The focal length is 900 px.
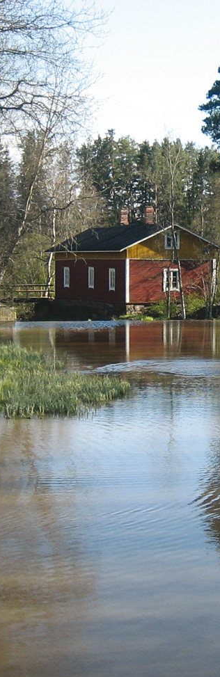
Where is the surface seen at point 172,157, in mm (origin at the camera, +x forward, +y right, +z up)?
(53017, 3653, 10607)

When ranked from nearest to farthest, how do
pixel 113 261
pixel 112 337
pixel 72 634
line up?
1. pixel 72 634
2. pixel 112 337
3. pixel 113 261

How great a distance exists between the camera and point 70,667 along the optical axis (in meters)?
4.99

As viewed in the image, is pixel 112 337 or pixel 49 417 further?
pixel 112 337

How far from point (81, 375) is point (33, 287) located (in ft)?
159

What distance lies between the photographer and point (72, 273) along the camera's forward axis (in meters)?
60.6

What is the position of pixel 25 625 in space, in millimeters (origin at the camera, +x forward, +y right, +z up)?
(5632, -532, -1803)

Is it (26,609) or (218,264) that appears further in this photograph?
(218,264)

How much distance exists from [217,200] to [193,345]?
45.3m

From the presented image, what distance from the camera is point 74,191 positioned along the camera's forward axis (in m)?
24.9

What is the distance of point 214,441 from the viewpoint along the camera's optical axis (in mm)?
11866

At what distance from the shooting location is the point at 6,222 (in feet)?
66.1

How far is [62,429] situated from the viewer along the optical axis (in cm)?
1286

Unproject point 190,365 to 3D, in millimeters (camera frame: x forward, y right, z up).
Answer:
(22137, 1977, -668)

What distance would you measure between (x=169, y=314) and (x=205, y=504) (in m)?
44.2

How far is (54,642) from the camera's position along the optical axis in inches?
211

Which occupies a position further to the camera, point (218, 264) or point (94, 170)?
point (218, 264)

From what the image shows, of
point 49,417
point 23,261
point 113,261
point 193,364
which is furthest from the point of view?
point 113,261

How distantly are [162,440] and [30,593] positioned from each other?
234 inches

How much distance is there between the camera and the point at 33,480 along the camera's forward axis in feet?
31.8

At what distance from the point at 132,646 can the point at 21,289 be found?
59529 mm

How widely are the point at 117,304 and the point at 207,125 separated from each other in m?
11.8

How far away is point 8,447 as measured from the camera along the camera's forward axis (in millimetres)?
11474
